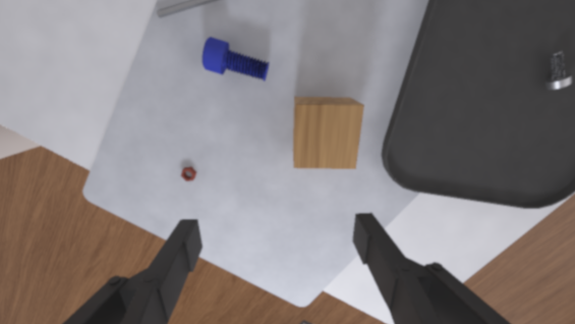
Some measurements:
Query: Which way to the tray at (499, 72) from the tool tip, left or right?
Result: Right, I think.
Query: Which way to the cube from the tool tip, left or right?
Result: Right, I think.
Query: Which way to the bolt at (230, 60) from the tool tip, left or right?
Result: Left, I think.
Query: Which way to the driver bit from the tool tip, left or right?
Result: Left, I think.
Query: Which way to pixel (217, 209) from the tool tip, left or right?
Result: Left, I think.
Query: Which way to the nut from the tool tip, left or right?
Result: Left, I think.
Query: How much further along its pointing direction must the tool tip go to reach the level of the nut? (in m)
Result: 0.168 metres.
